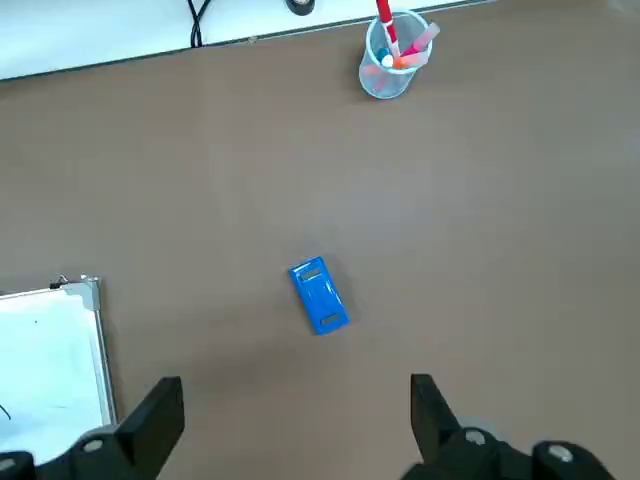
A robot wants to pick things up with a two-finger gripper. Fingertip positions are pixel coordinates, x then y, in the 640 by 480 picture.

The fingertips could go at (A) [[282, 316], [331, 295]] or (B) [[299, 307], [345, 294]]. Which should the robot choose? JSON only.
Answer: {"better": "B", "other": "finger_hits_object"}

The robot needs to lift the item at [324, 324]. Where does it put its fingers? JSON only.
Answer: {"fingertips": [[297, 304], [341, 285]]}

